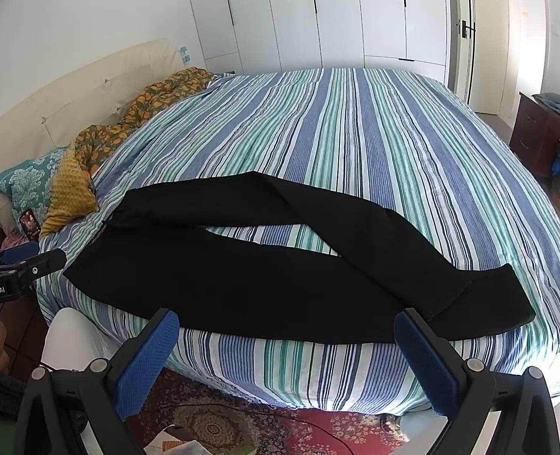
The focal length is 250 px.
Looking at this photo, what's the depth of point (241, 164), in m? Approx. 0.690 m.
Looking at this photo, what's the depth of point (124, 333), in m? Approx. 0.394 m.
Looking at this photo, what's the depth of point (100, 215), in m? Approx. 0.656 m.
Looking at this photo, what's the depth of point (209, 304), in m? Approx. 0.371 m.
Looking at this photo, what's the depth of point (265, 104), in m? Approx. 1.066 m.
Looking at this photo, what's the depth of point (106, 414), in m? Approx. 0.043 m.
